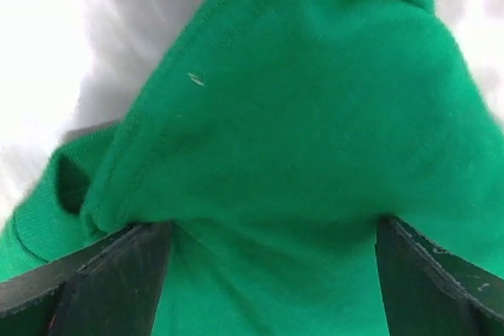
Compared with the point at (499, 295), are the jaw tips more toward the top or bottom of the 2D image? The jaw tips are closer to the top edge than the point at (499, 295).
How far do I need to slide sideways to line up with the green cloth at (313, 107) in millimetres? Just about 13 mm right.
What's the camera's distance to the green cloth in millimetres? It's 135 mm away.
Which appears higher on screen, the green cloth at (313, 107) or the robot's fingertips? The green cloth at (313, 107) is higher in the 2D image.
